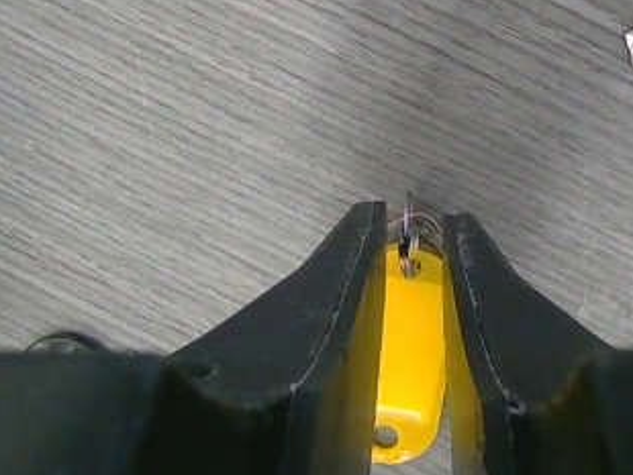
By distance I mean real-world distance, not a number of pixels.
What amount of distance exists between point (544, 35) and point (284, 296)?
83mm

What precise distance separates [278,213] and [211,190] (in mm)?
15

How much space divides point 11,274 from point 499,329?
12.6cm

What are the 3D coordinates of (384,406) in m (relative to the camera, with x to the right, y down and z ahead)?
(0.015, 0.035, 0.173)

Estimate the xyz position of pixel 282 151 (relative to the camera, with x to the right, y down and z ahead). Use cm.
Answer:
(-0.7, -1.8, 16.6)

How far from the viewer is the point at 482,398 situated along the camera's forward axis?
7.0 cm

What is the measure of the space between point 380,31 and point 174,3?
0.139ft

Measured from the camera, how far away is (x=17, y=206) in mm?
179

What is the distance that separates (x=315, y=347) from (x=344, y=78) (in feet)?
0.278

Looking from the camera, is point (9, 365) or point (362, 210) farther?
point (362, 210)

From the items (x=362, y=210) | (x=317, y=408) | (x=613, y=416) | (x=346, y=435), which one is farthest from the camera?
(x=362, y=210)

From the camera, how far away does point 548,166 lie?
0.157 m

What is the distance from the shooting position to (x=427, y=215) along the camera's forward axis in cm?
16.4

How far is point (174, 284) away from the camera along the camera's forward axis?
0.582 ft

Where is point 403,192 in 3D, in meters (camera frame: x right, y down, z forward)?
(0.018, -0.009, 0.164)

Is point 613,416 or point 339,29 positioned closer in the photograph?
point 613,416

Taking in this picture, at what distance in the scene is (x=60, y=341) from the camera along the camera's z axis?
0.184 m

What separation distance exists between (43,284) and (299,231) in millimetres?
57

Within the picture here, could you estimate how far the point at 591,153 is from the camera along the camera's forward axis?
155 mm

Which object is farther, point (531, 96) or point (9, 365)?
point (531, 96)

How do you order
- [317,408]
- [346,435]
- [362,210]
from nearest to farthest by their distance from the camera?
[317,408] → [346,435] → [362,210]

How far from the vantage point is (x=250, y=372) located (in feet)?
0.258

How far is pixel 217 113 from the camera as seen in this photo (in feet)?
0.546
